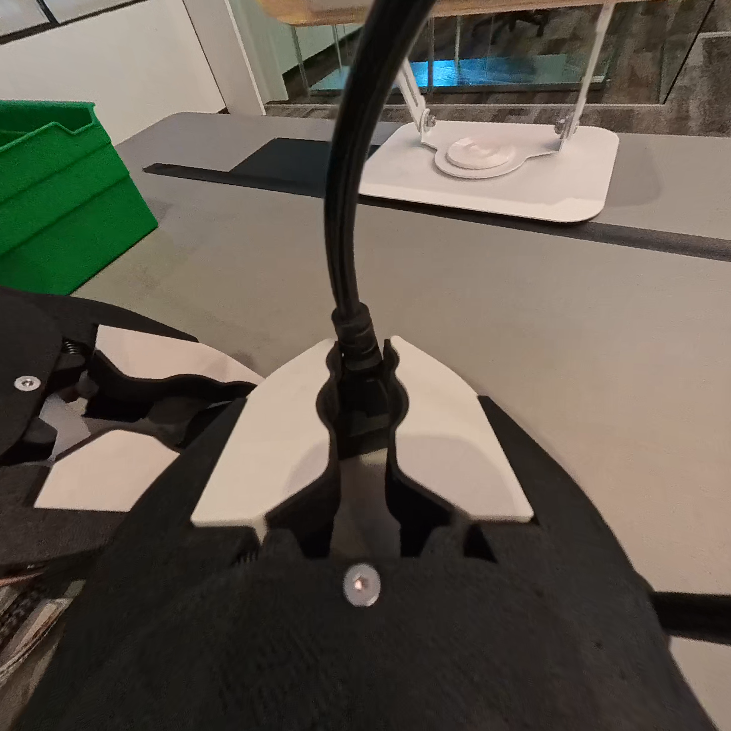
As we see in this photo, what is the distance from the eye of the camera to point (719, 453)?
0.145 meters

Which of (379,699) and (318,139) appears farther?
(318,139)

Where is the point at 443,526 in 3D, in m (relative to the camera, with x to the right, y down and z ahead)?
(0.016, 0.033, 0.067)

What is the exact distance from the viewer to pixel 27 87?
5.984ft

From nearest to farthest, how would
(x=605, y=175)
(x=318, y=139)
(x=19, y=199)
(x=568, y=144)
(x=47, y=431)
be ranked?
(x=47, y=431)
(x=19, y=199)
(x=605, y=175)
(x=568, y=144)
(x=318, y=139)

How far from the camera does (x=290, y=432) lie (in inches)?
3.31

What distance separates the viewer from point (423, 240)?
0.853 ft

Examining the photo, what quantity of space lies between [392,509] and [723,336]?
0.720 ft

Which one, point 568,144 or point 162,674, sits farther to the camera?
point 568,144

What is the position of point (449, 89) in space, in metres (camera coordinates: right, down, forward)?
(0.636, -2.088, 2.389)

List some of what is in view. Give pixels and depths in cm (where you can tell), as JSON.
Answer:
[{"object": "plug", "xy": [363, 403], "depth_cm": 14.6}, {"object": "grey table", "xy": [523, 349], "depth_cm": 19.0}, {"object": "cord", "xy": [353, 183]}]

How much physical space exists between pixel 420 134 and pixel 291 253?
0.202m

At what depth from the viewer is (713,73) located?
1.928 meters

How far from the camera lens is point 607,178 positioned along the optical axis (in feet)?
0.870

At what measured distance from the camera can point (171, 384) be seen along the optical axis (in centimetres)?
14.3

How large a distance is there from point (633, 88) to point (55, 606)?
315.7 cm

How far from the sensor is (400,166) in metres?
0.326

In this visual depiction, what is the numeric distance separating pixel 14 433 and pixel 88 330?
5.1 cm
